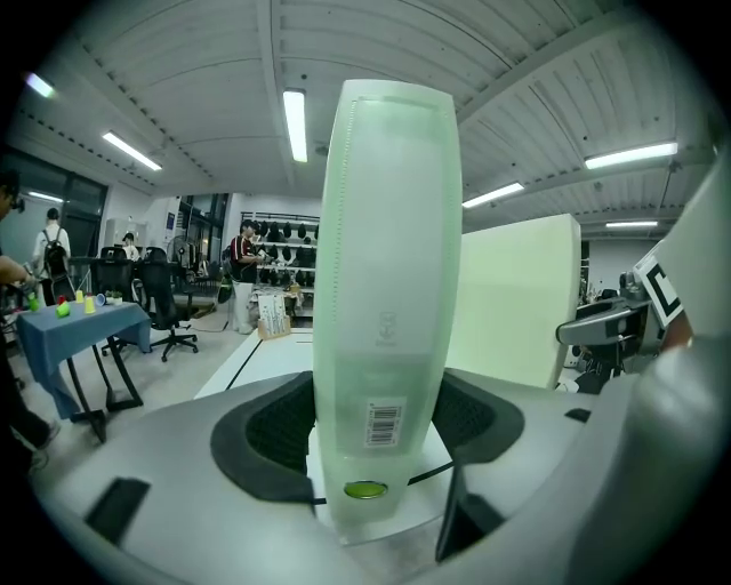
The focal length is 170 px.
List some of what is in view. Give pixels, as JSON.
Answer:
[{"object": "green box", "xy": [388, 230]}]

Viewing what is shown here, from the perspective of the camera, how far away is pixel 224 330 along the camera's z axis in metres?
2.226

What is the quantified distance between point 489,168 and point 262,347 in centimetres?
352.1

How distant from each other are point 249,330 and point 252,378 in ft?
8.487

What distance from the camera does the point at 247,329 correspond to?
2247 mm

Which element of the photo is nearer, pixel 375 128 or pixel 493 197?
pixel 375 128

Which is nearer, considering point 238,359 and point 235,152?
point 238,359

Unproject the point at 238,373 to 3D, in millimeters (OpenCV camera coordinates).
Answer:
(-273, 179, 291)

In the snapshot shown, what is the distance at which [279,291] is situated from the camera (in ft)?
7.849

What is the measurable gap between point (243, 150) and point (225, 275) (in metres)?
2.009

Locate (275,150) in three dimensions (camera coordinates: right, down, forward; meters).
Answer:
(-1.433, -2.155, 2.075)

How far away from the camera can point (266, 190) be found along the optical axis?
3170 millimetres

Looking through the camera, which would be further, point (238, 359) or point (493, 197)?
point (493, 197)

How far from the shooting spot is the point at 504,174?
2.127 metres

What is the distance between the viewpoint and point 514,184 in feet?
5.947

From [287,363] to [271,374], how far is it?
0.171ft

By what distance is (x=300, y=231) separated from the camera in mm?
2856

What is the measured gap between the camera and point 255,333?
1.633 feet
